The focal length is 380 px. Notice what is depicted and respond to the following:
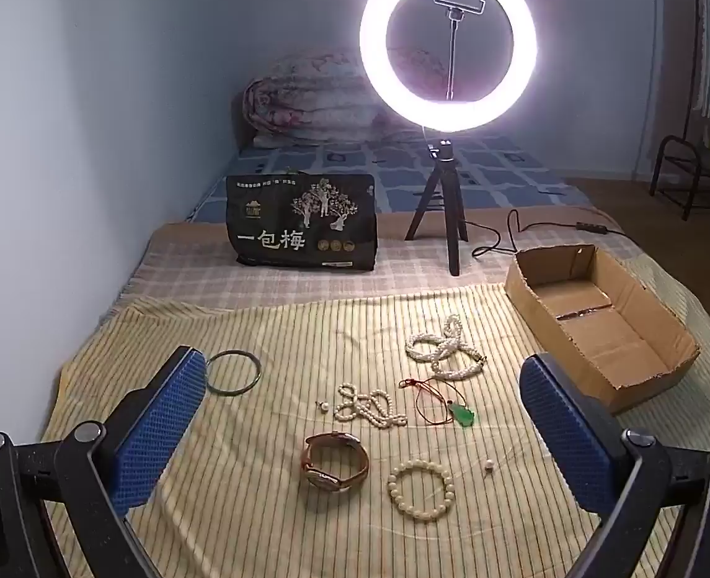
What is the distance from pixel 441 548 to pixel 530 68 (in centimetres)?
59.6

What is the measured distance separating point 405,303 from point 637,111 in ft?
6.985

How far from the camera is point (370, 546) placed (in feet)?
0.878

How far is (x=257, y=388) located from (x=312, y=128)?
1020mm

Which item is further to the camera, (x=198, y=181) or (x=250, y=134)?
(x=250, y=134)

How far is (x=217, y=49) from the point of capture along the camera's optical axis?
0.938 m

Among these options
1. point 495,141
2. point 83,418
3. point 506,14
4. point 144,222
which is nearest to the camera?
point 83,418

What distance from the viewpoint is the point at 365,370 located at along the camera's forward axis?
1.406 ft

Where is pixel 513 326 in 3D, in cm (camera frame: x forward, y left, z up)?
(47.2, -20.7, -5.2)

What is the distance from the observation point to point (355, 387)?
1.337ft

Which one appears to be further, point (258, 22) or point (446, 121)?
point (258, 22)

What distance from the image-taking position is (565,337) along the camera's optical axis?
36.4cm

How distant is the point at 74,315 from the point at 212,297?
0.213m

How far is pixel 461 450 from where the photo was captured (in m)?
0.338

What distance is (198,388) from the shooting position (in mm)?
108

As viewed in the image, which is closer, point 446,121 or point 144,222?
point 446,121

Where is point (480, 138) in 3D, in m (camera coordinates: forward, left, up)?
(1.314, -0.477, 0.560)

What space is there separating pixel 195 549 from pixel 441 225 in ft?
2.132

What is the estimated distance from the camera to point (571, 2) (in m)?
1.251

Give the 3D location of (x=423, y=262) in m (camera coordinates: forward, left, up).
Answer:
(0.609, -0.110, 0.042)

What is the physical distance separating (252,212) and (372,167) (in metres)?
0.555

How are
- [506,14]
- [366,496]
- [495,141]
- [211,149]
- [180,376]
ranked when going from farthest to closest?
[495,141] → [211,149] → [506,14] → [366,496] → [180,376]

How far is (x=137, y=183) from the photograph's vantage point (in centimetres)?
59.7
